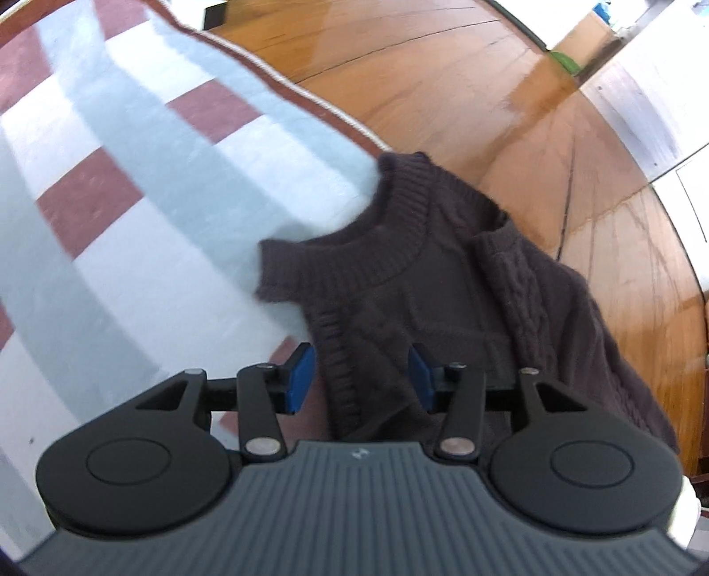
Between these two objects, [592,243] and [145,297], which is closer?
[145,297]

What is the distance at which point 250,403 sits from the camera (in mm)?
80

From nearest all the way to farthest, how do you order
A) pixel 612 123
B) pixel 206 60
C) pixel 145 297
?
pixel 145 297 → pixel 206 60 → pixel 612 123

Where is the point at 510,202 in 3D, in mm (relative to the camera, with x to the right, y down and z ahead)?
(173, -90, 340)

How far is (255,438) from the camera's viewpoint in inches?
2.53

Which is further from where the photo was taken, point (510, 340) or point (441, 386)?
point (510, 340)

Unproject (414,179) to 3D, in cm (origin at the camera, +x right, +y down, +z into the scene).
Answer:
(4.9, -8.8, 27.2)

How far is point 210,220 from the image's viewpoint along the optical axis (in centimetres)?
20.7

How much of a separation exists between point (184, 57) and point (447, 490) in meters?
0.377

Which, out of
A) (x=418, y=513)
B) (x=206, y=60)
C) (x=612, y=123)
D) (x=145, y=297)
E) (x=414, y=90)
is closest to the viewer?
(x=418, y=513)

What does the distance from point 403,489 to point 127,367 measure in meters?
0.182

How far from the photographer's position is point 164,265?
0.186 metres

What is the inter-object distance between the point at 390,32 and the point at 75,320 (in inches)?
20.12

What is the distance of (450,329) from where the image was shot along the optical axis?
236mm

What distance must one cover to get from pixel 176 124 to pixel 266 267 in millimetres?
150

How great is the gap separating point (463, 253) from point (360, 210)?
9.5 centimetres

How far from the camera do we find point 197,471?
4.9 cm

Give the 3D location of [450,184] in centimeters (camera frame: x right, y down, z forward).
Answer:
(8.6, -9.0, 28.8)

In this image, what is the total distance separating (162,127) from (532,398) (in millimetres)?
292

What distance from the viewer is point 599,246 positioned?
0.419 metres

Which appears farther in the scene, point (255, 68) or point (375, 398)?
point (255, 68)

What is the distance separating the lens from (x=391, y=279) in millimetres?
232

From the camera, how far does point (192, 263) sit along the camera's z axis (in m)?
0.194
